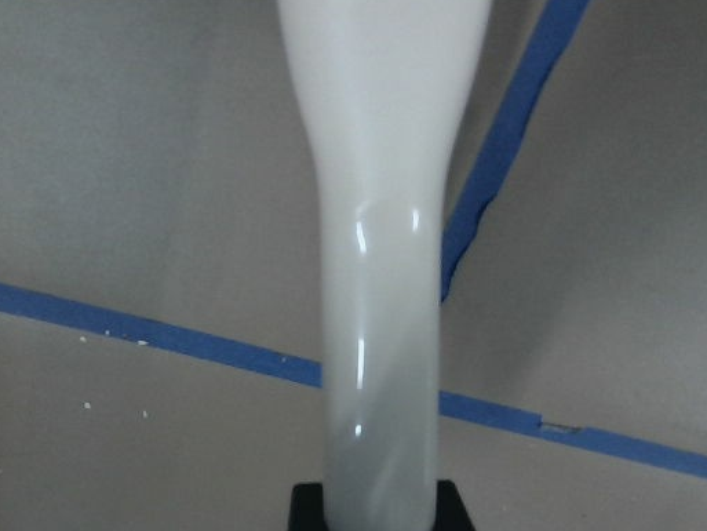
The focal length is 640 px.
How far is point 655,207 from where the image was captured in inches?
7.28

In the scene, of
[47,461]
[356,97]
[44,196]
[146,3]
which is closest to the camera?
[356,97]

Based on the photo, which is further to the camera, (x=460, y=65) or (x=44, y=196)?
(x=44, y=196)

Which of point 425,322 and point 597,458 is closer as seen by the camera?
point 425,322

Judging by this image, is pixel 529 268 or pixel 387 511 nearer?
pixel 387 511

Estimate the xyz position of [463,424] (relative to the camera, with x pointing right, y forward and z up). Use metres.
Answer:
(0.038, 0.219, -0.054)

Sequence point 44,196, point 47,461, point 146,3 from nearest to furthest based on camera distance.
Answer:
point 146,3 < point 44,196 < point 47,461

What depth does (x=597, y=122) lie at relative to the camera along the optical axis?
0.172m

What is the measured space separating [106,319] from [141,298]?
0.54 inches

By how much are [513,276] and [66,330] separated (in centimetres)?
13.7

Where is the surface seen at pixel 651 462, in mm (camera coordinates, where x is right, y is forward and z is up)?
(107, 232, -71)

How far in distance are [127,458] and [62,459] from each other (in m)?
0.023

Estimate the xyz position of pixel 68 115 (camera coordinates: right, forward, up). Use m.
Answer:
(-0.074, 0.164, 0.039)

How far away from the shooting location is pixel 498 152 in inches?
6.88

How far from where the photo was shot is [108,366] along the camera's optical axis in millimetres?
200

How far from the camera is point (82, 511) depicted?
22.9 cm

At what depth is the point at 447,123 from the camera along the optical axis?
0.389 ft

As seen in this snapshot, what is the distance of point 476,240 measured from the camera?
0.612ft

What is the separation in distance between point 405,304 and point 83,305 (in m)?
0.115

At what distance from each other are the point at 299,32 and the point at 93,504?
0.192 metres

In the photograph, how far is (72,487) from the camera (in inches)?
8.79

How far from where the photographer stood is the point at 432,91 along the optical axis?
0.379ft

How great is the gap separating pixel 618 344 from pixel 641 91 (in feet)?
0.261
